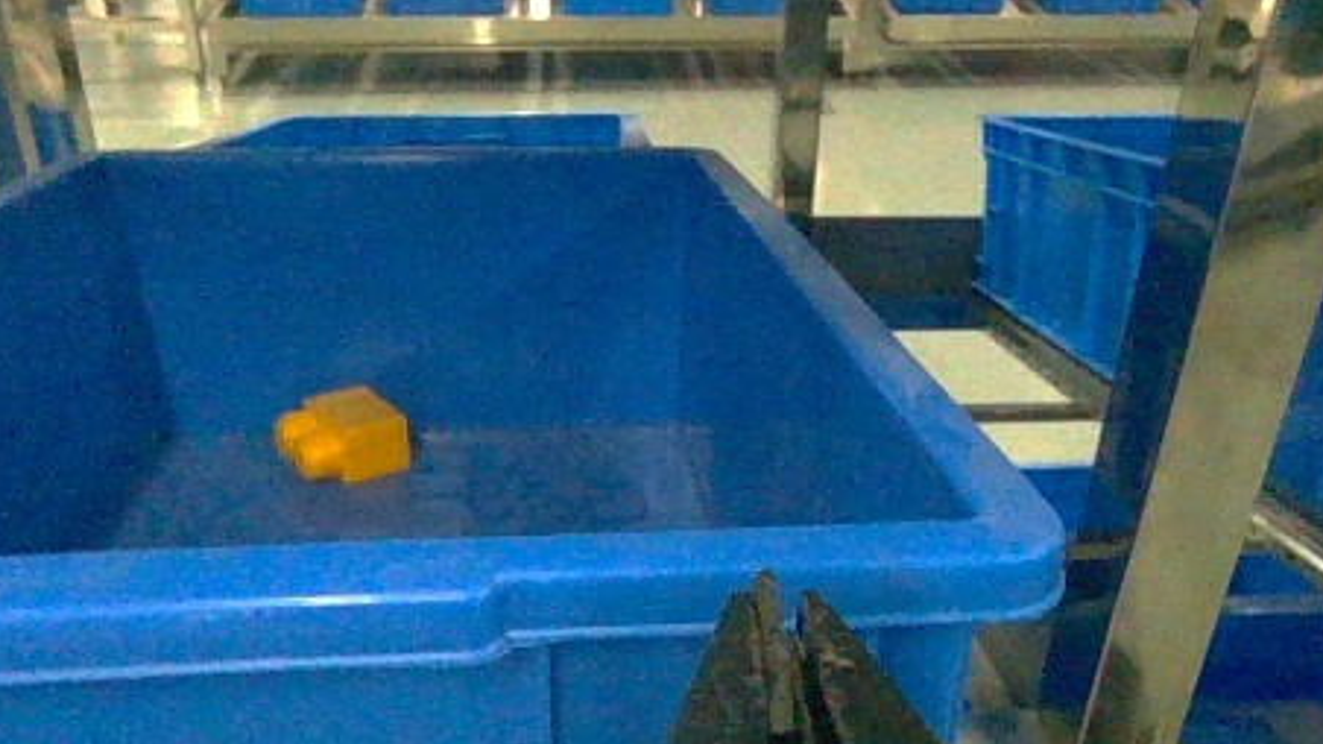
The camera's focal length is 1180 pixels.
Could a parallel gripper set to 0.04 m close around the orange-yellow block? Answer yes or no. Answer: no
Tell me the distance from the viewpoint to the large blue bin at (127,736). Report lengths in metres. Answer: In camera coordinates, the large blue bin at (127,736) has a depth of 0.220 m.
How far do you reckon the large blue bin at (127,736) is from the orange-yellow block at (346,434)? Report lengths in metres. Answer: Measured point to point, the large blue bin at (127,736) and the orange-yellow block at (346,434) are 0.413 m apart.
